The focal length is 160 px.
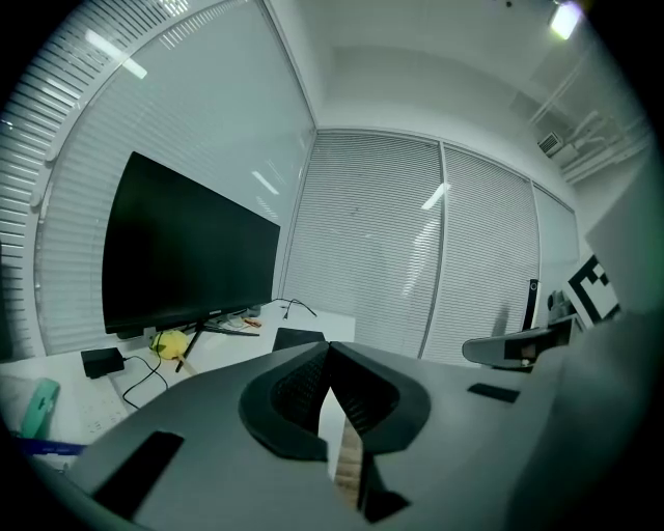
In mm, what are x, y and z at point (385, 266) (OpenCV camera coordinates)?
(389, 0, 1072)

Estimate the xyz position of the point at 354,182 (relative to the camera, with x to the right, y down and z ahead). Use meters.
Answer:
(0.190, -0.670, 1.150)

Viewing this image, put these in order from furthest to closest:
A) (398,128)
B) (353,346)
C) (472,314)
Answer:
(398,128) > (472,314) > (353,346)

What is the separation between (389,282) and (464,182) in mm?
1091

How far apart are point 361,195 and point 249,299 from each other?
1.043m

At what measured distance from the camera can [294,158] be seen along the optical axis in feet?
3.318

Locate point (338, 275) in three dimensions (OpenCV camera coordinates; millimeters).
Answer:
(60, 68, 1121)

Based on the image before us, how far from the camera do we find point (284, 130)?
2.644 ft

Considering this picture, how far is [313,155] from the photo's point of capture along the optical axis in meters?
1.228

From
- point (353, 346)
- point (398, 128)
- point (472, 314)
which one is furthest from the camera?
point (398, 128)

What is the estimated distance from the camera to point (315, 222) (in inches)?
46.35

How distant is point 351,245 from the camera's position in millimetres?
1121

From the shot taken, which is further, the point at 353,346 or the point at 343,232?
the point at 343,232

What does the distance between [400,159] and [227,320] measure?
1.592 metres

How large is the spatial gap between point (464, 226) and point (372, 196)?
2.481 ft

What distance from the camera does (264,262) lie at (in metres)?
0.617

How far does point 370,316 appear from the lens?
1.065 meters

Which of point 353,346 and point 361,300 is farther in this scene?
point 361,300

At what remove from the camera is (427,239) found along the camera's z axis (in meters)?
1.030

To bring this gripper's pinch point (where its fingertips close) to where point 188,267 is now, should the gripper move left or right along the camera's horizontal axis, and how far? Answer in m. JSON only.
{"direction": "left", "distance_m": 0.360}

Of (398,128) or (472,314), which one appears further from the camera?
(398,128)

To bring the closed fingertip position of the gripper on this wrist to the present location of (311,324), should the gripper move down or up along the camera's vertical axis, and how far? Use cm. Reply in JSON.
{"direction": "down", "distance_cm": 25.4}

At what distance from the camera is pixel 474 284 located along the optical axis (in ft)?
3.067

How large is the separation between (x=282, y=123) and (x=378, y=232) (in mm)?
983

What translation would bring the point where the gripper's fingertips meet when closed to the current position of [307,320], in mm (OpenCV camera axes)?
(-134, 250, 720)

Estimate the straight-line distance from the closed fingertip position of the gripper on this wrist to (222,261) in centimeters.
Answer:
45.6

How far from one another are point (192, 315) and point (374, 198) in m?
1.237
